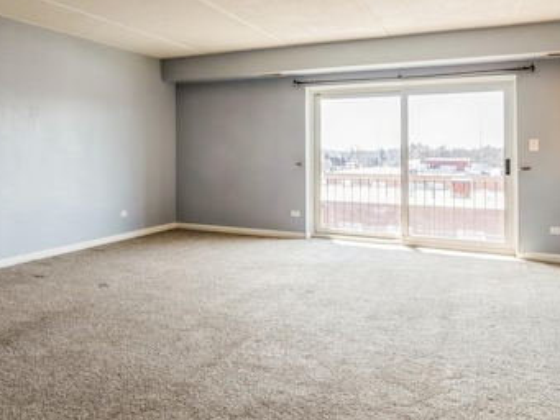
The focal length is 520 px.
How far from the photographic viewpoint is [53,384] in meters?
2.54

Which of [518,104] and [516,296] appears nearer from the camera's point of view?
[516,296]

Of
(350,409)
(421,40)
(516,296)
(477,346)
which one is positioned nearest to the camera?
(350,409)

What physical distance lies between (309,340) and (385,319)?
2.44 ft

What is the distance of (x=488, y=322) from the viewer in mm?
3919

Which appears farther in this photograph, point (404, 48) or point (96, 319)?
point (404, 48)

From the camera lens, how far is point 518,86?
20.1 feet

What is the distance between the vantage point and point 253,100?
730 cm

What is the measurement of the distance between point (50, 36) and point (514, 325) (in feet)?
16.6

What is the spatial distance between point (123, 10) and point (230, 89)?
2919mm

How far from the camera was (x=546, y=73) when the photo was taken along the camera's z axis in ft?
19.7

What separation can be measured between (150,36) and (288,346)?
13.3 feet

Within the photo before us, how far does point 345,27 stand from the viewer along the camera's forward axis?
554 cm

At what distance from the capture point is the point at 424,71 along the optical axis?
6529 millimetres

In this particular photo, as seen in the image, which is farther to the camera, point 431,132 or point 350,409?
point 431,132

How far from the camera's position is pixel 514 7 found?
4969mm

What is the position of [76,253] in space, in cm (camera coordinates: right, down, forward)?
(-231, 50, 564)

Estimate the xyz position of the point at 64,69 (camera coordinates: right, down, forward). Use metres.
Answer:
(-2.45, -1.60, 5.48)

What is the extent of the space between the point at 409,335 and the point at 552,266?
302 centimetres

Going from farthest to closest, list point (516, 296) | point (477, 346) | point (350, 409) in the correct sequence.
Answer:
point (516, 296)
point (477, 346)
point (350, 409)

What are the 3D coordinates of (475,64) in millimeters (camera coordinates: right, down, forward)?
(2217, -1703, 6292)

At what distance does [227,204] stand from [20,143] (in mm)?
3238

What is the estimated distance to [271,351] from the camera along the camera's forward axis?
314 cm
